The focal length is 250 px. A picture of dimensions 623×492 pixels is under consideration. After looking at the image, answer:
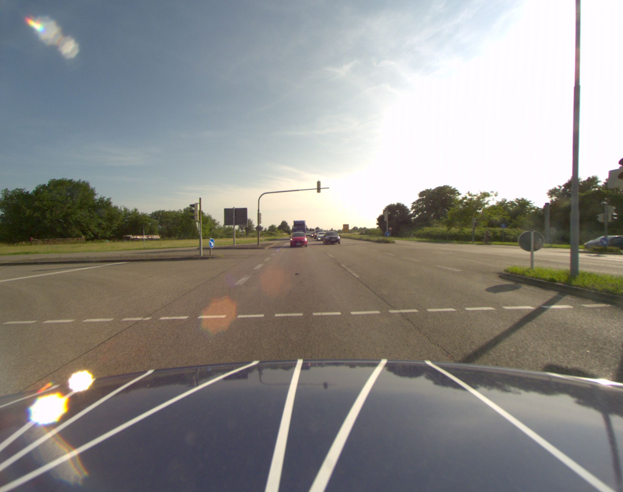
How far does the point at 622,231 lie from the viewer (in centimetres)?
4040

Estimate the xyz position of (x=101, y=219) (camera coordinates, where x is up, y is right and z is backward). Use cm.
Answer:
(658, -5200, -5916)

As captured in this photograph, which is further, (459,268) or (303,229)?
(303,229)

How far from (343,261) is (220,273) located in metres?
6.19

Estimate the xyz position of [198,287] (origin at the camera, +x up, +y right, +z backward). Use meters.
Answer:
(-1.29, -3.53, -7.68)

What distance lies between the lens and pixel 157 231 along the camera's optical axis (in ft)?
235

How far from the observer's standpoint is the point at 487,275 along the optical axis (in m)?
8.45

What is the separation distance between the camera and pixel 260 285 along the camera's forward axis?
7.81 metres

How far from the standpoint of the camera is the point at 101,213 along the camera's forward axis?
60753mm

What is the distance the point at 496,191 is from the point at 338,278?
4292 cm

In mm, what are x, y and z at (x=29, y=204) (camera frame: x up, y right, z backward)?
(8568, -58966, -49083)

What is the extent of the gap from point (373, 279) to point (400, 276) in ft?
3.57

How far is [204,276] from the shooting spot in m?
9.57

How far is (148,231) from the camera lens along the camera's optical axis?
223ft

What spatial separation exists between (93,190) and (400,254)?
247 feet

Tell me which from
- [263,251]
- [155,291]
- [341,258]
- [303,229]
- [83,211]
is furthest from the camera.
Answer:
[83,211]

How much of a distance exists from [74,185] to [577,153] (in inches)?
3367

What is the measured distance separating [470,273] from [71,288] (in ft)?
43.7

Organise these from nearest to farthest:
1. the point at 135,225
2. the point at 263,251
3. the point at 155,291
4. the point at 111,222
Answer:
the point at 155,291 → the point at 263,251 → the point at 111,222 → the point at 135,225

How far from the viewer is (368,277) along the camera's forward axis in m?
8.79

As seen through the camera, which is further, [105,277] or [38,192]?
[38,192]

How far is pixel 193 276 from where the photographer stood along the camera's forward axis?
9.57 metres
